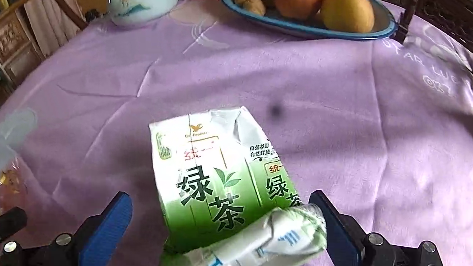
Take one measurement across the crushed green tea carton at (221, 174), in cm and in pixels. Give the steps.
True size: about 6.6 cm
Edges: (157, 190), (280, 160)
Size in pixels = sqrt((280 - 157)^2 + (190 - 160)^2) = 127 px
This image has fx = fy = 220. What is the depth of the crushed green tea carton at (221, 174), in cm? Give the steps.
Distance from the camera = focal length * true size / size in pixels = 220 * 6.6 / 127 = 11.4 cm
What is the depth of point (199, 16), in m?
0.33
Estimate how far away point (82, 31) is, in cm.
38.7
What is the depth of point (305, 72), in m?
0.21
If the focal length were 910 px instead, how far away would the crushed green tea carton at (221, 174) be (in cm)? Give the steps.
Distance from the camera = focal length * true size / size in pixels = 910 * 6.6 / 127 = 47.3 cm
